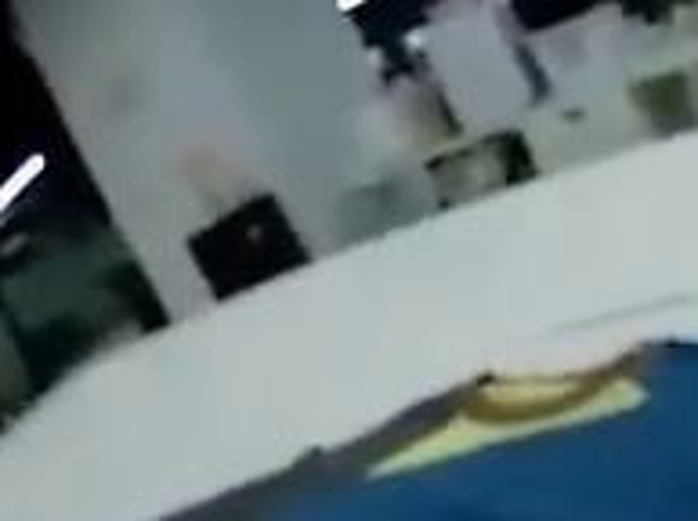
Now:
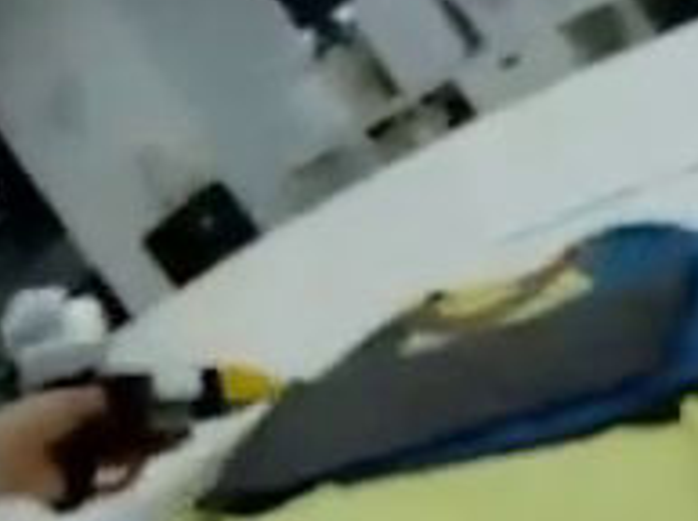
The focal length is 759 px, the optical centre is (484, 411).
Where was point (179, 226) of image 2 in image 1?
[226, 233]
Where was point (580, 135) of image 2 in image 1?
[642, 220]
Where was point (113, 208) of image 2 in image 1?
[162, 205]
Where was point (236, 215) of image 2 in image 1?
[285, 232]
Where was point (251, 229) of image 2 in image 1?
[296, 253]
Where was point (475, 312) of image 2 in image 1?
[524, 405]
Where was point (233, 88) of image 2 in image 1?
[296, 103]
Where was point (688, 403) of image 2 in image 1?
out of view
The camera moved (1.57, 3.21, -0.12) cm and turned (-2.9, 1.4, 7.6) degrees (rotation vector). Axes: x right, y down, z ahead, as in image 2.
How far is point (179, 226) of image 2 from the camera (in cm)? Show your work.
Match in image 1: (226, 233)
Lens distortion: too large to triangulate
Depth ≈ 264.2 cm
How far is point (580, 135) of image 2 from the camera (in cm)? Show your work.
Match in image 1: (642, 220)
Lens distortion: too large to triangulate
Depth ≈ 74.4 cm
